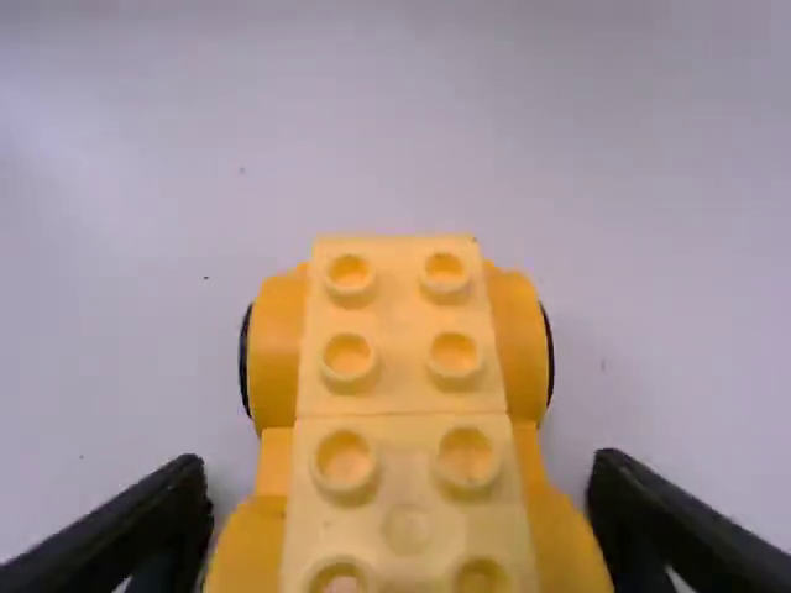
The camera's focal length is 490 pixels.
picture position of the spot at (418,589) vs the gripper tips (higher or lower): Lower.
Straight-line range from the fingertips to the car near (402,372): 3 centimeters.
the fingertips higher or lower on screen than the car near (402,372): Lower.
